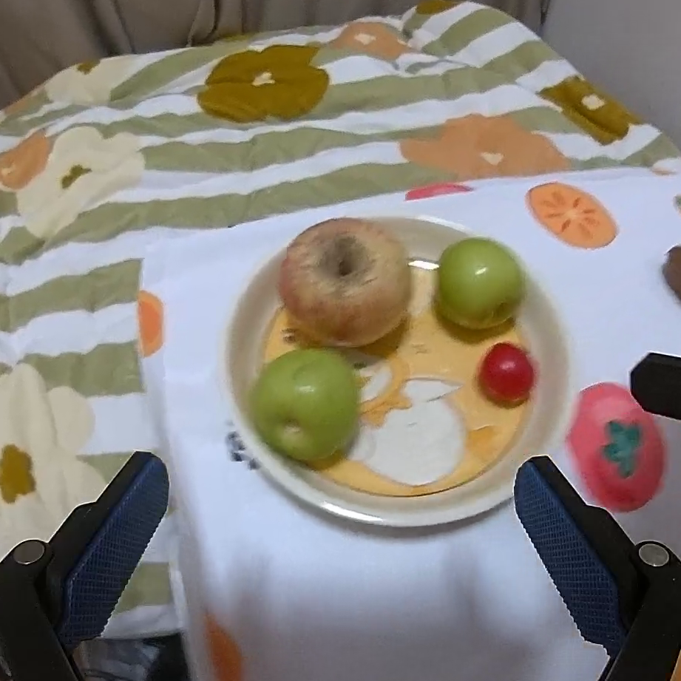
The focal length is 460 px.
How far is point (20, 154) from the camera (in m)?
0.693
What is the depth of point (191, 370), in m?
0.262
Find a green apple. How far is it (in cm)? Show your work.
Location: (302, 402)
Edge pixels: (304, 349), (304, 461)
Span in the image = 461 − 349 = 112 px
True span ≈ 5.3 cm
Depth = focal length × true span ÷ span in the image = 460 × 5.3 ÷ 112 = 21.8 cm
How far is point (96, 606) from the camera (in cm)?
6.8
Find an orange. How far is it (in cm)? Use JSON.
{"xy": [574, 215], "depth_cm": 34.3}
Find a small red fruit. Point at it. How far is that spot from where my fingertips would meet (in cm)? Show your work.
Where the fingertips would meet: pixel (341, 450), depth ≈ 13.1 cm
Small red fruit: pixel (508, 372), depth ≈ 22.9 cm
Forward = object depth − fingertip depth = 22.9 − 13.1 = 9.8 cm
Right of the fingertips ≈ 8.8 cm
Down from the fingertips ≈ -1.4 cm
Distance = √(forward² + right² + down²) = √(9.8² + 8.8² + (-1.4)²) = 13.2 cm
